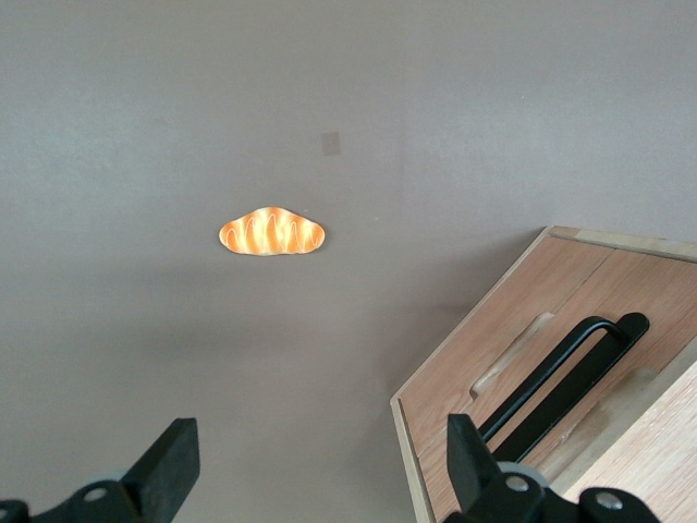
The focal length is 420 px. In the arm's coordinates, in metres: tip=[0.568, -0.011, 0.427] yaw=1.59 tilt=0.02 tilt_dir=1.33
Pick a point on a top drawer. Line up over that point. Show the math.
Top drawer: at (494, 360)
Going straight down, the gripper lands at: (333, 252)
Error right in the picture ≈ 0.177 m
Error up in the picture ≈ -0.101 m
Picture right, in the arm's axes = (cos(yaw), sin(yaw)) = (cos(1.59), sin(1.59)) = (-0.019, 1.000)
Picture up, in the arm's axes = (-sin(yaw), cos(yaw)) = (-1.000, -0.019)
Move = error right × picture right + error up × picture up = 0.177 × (-0.019, 1.000) + (-0.101) × (-1.000, -0.019) = (0.098, 0.179) m
New position = tip + move = (0.568, -0.011) + (0.098, 0.179) = (0.666, 0.168) m
Distance to move = √(0.098² + 0.179²) = 0.204 m
Lined up before moving (within 0.02 m)? 0.204 ≥ 0.02, so no
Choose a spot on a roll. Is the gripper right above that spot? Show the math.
Roll: at (273, 232)
Going straight down, the gripper lands at: (333, 252)
Error right in the picture ≈ -0.079 m
Error up in the picture ≈ 0.030 m
Picture right, in the arm's axes = (cos(yaw), sin(yaw)) = (cos(1.59), sin(1.59)) = (-0.019, 1.000)
Picture up, in the arm's axes = (-sin(yaw), cos(yaw)) = (-1.000, -0.019)
Move = error right × picture right + error up × picture up = -0.079 × (-0.019, 1.000) + 0.030 × (-1.000, -0.019) = (-0.028, -0.080) m
New position = tip + move = (0.568, -0.011) + (-0.028, -0.080) = (0.540, -0.091) m
Distance to move = √((-0.028)² + (-0.080)²) = 0.085 m
Lined up (within 0.02 m)? 0.085 ≥ 0.02, so no
